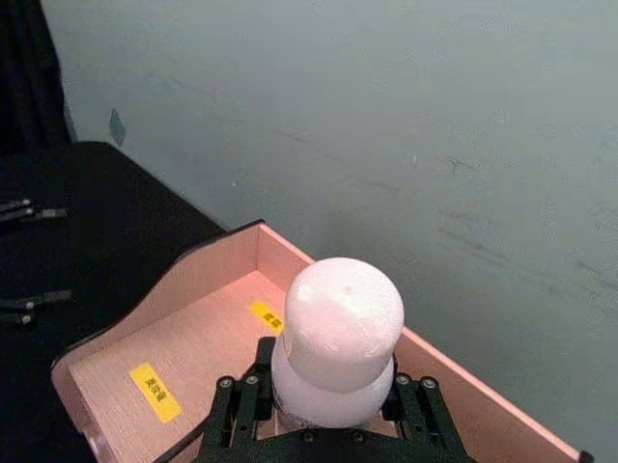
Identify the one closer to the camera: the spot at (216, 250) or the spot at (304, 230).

The spot at (216, 250).

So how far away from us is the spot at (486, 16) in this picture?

25.1cm.

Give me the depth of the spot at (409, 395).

13.4cm.

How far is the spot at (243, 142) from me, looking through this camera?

47.2cm.

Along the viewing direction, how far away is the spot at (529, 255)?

29.0cm.

